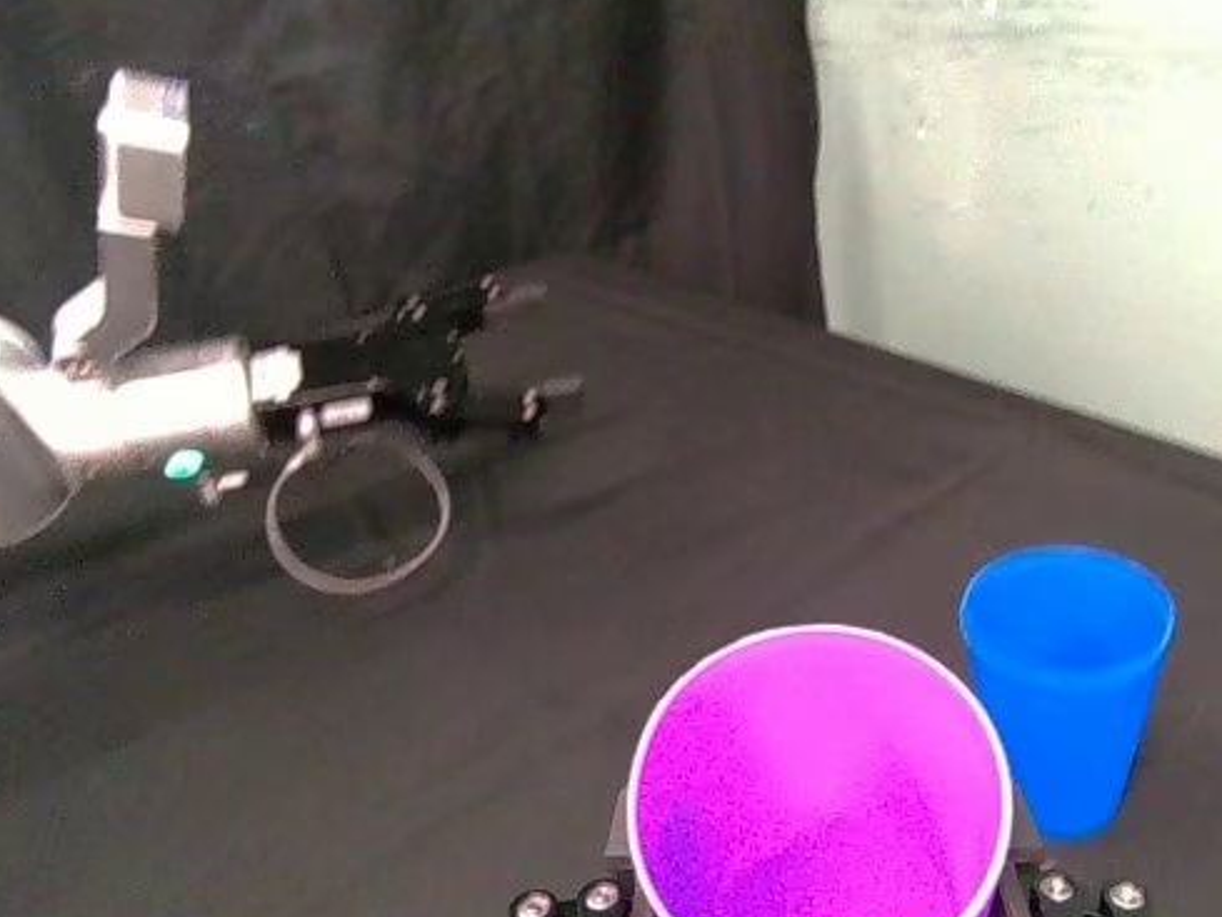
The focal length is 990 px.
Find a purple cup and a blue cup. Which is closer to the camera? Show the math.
Purple cup: pixel (823, 805), depth ≈ 18.9 cm
Blue cup: pixel (1065, 625), depth ≈ 34.3 cm
Depths: 18.9 < 34.3
Closer: purple cup
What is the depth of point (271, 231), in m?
0.81
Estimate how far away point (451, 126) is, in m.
0.84
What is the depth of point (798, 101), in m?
0.91
